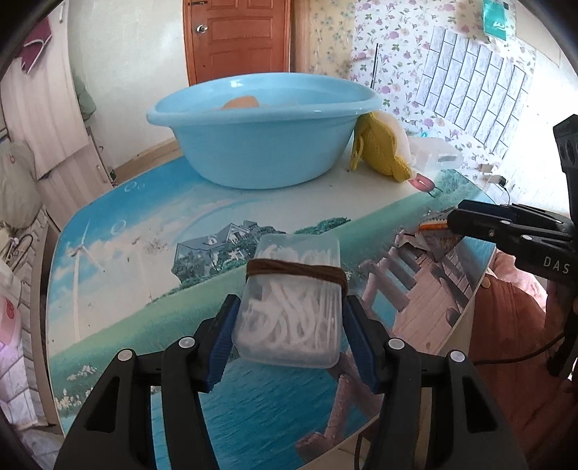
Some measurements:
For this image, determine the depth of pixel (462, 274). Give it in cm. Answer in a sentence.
Relative to the camera, pixel (462, 274) sits at a depth of 14.9 cm.
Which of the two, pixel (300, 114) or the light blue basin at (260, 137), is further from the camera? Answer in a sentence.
Comparing how far pixel (300, 114) and the light blue basin at (260, 137) are from the camera, the farther is the light blue basin at (260, 137).
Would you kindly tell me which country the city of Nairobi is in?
Kenya
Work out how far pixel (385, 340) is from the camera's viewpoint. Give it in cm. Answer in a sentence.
The distance between the lens and pixel (385, 340) is 7.5 cm.
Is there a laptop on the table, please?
No
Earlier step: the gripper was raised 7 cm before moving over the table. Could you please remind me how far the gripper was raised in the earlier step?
7 cm
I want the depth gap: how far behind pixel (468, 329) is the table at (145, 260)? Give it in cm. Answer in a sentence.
Relative to the camera, the table at (145, 260) is deeper than pixel (468, 329) by 3.9 cm.
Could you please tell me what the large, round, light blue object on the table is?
A bowl or basin
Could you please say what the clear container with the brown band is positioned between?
The clear container is between the two black gripper fingers.
